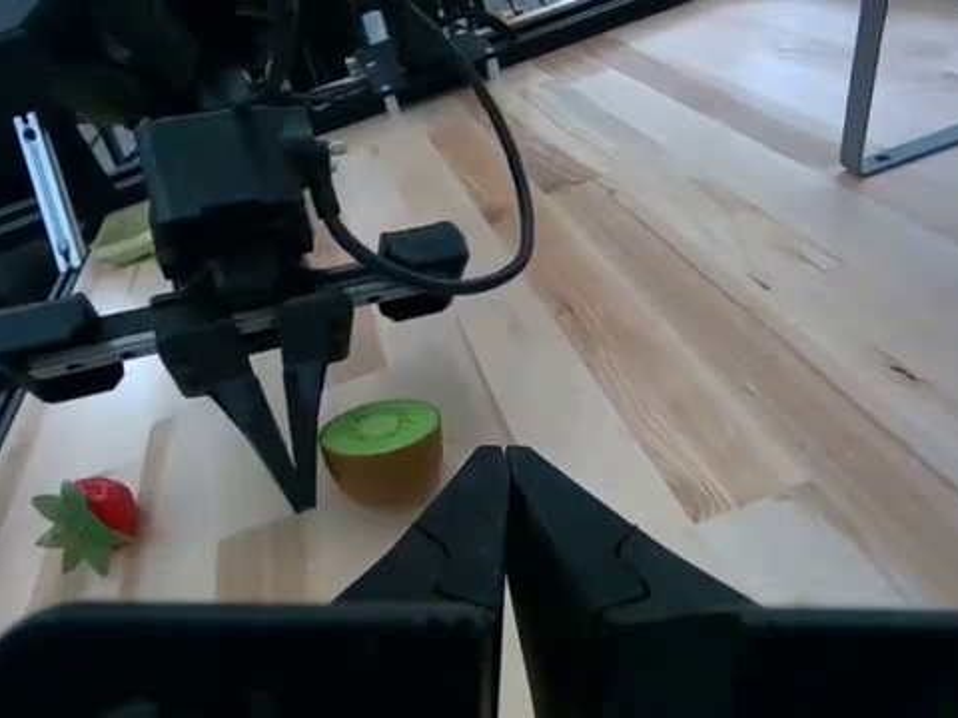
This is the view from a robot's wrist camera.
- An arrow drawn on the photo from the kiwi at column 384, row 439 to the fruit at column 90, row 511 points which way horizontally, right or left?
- Left
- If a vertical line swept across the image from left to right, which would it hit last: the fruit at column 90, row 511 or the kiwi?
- The kiwi
